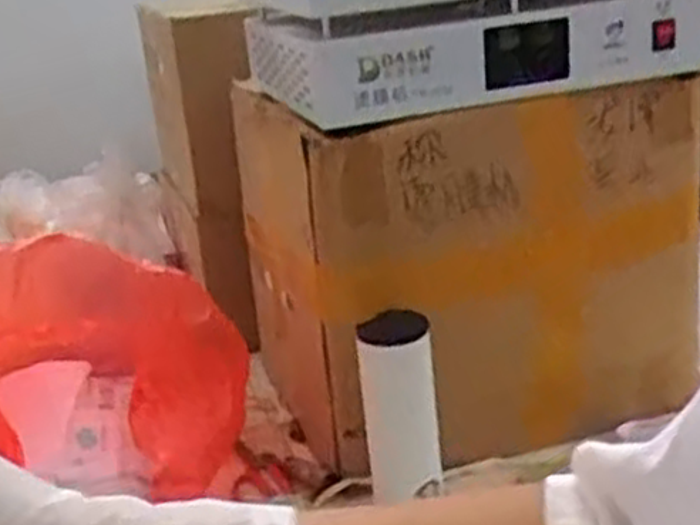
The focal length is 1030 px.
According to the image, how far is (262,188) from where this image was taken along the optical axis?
105.1 centimetres

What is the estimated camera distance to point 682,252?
3.673 feet

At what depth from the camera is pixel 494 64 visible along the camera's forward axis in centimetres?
97.9

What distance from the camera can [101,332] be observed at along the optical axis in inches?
46.21

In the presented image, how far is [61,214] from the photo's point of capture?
1.550m

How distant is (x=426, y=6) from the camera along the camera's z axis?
3.100ft

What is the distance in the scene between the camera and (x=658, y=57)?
1.027 m

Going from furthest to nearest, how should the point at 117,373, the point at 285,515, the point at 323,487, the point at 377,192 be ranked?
the point at 117,373
the point at 323,487
the point at 377,192
the point at 285,515

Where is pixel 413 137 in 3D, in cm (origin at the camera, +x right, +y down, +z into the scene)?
(5.9, -11.7, 96.4)

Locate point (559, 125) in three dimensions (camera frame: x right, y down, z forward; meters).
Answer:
(0.207, -0.135, 1.021)

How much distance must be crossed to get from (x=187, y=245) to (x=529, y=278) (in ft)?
2.032

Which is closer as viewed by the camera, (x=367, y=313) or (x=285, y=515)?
(x=285, y=515)

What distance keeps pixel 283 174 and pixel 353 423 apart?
0.263m

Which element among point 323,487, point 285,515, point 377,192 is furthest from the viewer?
point 323,487

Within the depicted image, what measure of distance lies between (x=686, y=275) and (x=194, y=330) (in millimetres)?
532

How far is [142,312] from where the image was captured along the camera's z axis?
3.450ft

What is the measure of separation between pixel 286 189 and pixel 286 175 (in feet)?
0.052

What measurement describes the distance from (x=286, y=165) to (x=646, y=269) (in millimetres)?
398

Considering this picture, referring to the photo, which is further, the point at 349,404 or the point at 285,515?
the point at 349,404

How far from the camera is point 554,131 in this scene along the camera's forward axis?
1.022 meters

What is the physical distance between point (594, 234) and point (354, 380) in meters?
0.288

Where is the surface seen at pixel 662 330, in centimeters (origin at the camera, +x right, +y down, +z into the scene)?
(34.0, 7.4, 113.2)

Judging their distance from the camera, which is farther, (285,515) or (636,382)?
(636,382)
